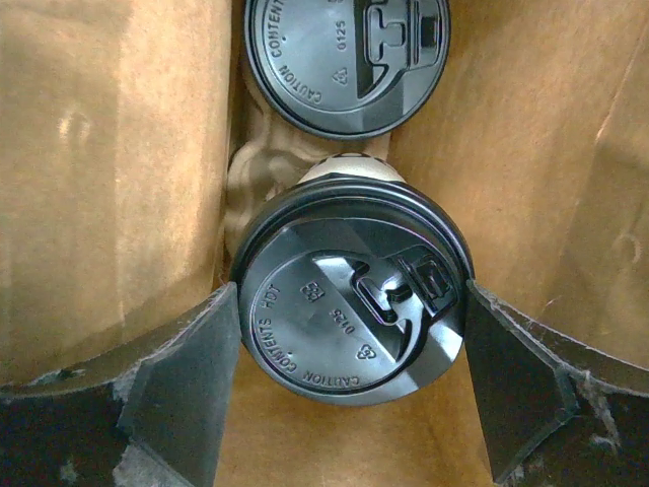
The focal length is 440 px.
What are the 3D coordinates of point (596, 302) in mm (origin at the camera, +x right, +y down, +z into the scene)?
(73, 16, 112)

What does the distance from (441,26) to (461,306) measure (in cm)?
11.0

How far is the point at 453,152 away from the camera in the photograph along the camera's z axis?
18.2 centimetres

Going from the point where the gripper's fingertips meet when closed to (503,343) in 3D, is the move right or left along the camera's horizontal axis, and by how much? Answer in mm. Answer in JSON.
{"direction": "right", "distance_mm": 33}

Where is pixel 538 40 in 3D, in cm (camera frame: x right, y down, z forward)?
(6.8, -6.4, 13.3)

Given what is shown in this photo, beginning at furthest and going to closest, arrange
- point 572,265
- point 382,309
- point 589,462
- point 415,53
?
point 415,53
point 382,309
point 572,265
point 589,462

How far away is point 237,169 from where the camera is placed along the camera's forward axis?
0.246 m

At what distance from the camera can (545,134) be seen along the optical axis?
0.133 m

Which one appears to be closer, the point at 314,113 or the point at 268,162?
the point at 314,113

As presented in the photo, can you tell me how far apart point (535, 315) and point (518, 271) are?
17 millimetres

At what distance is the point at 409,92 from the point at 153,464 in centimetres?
15.6

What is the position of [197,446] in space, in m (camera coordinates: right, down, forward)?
(-0.029, 0.047, 0.104)

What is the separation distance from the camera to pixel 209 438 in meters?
0.112

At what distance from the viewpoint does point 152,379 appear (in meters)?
0.083

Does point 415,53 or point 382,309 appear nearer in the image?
point 382,309

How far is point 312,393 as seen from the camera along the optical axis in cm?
15.4

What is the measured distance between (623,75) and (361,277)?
0.090m

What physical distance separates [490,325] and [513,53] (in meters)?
0.095

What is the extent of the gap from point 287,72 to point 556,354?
14.4 cm

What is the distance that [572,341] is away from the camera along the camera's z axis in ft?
0.296

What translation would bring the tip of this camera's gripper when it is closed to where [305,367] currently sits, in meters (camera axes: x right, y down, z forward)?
(-0.016, 0.025, 0.002)

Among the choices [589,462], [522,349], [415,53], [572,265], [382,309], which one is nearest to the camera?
[589,462]

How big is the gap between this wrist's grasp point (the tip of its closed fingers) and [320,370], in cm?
2.9

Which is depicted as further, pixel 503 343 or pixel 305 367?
pixel 305 367

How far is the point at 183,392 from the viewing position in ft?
0.315

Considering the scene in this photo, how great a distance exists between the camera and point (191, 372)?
10.1 centimetres

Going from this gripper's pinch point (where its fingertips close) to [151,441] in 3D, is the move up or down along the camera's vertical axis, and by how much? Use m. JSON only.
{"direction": "down", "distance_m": 0.019}
